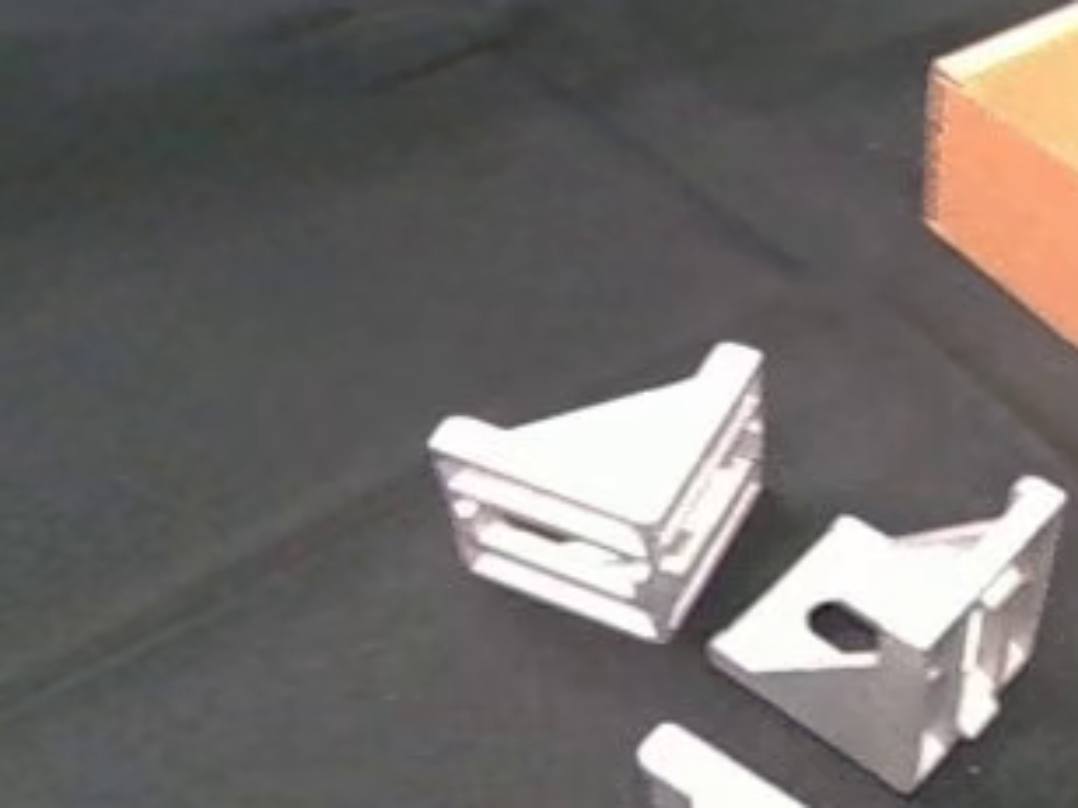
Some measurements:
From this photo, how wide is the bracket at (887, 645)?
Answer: Roughly 5.3 cm.
